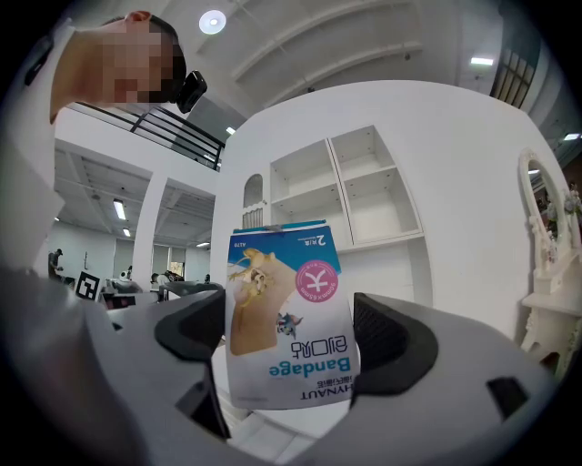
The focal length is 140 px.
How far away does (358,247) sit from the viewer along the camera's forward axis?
0.53 m

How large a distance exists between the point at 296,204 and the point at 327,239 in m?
0.76

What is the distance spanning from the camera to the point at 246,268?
89 millimetres

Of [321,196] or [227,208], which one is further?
[227,208]

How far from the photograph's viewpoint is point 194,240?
4969mm

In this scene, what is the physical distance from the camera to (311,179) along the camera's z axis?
97.7 centimetres

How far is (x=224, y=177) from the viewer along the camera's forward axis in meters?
1.96

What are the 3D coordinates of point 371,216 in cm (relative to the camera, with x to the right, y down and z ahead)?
(47.7, -7.2, 73.5)

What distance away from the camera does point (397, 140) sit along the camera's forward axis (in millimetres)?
681

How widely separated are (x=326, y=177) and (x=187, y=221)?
12.915 feet

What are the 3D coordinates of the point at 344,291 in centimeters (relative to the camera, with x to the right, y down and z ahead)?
(3.3, 3.9, 7.7)

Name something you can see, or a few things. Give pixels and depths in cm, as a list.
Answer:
- bandage box (285, 319): 7.2 cm

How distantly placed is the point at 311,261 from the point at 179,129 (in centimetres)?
313.5

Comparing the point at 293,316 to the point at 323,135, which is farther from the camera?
the point at 323,135

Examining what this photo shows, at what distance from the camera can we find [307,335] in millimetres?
66

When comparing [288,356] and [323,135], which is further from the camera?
[323,135]

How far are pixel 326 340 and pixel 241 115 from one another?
14.686 ft

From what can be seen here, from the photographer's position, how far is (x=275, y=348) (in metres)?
0.06
